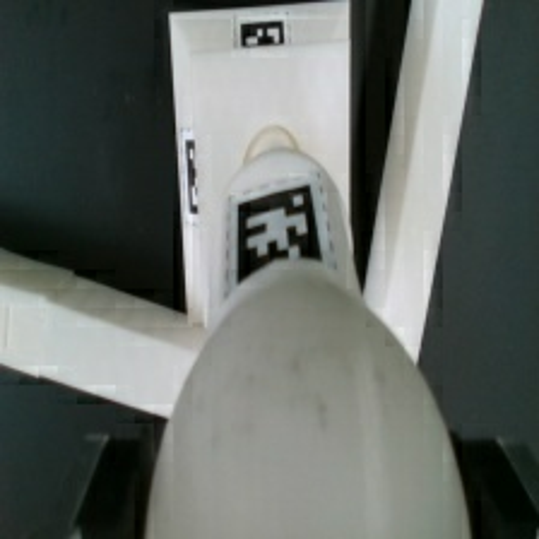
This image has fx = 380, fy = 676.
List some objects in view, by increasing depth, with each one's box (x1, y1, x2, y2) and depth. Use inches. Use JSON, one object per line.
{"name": "white plastic beam", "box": [0, 250, 205, 416], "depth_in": 6.6}
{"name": "white plastic beam", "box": [363, 0, 484, 361], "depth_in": 6.7}

